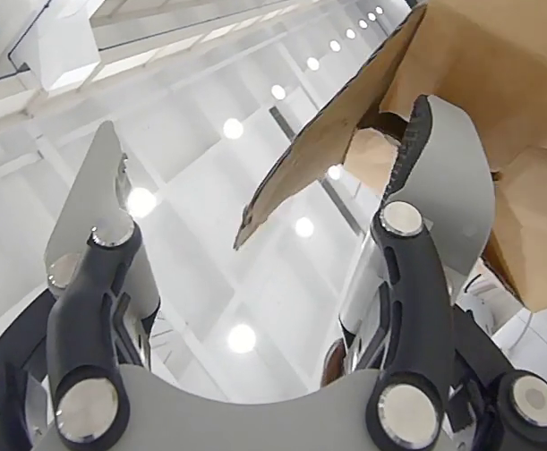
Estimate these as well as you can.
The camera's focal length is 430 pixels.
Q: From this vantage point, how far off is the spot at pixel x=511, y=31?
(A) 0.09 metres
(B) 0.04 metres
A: A
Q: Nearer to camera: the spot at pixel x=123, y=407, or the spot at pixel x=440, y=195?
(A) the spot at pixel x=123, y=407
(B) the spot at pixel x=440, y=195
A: A
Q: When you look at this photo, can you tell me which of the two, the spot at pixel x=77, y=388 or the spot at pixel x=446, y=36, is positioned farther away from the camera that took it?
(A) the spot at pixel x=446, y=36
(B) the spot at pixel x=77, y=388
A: A
